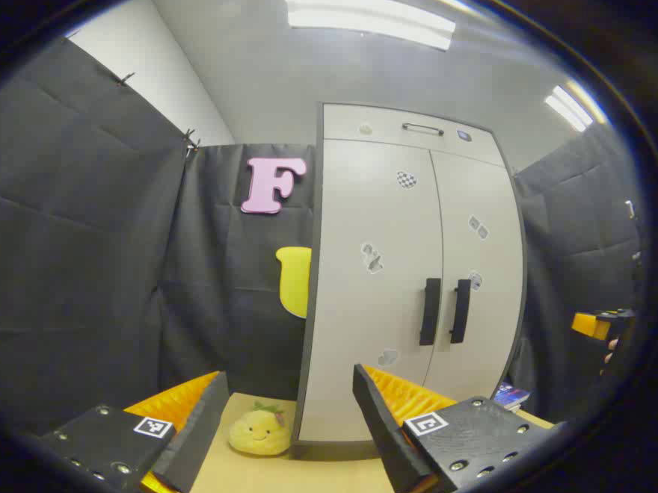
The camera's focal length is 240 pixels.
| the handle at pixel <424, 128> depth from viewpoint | 588 mm |
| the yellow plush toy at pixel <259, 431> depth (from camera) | 463 mm |
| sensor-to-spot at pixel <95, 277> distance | 514 mm |
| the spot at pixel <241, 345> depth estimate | 904 mm |
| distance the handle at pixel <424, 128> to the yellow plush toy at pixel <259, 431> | 1098 mm |
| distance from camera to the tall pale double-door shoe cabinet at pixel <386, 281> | 504 mm |
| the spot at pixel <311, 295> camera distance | 488 mm |
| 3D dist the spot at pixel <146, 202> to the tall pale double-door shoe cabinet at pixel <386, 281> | 1012 mm |
